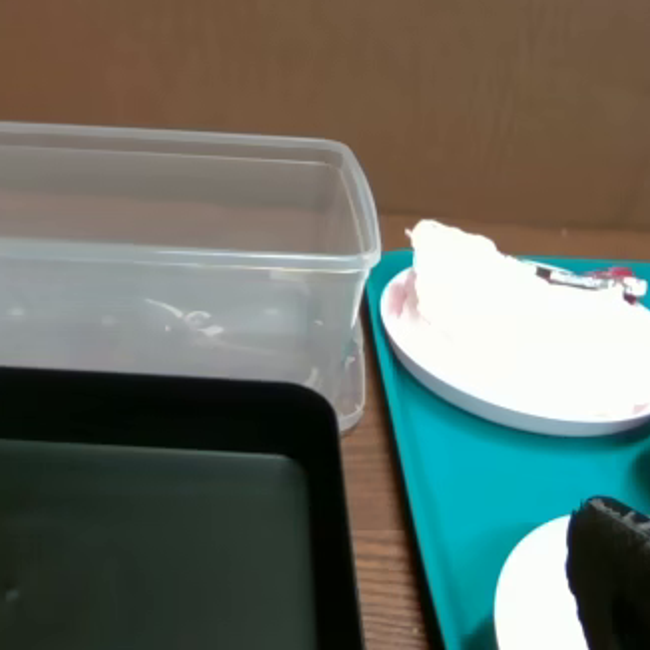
Please say if the black tray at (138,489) is on the left or right of the tool.

left

Estimate how much forward motion is left before the fingertips draw even with the black tray. Answer in millimetres. Leave out the unit.

165

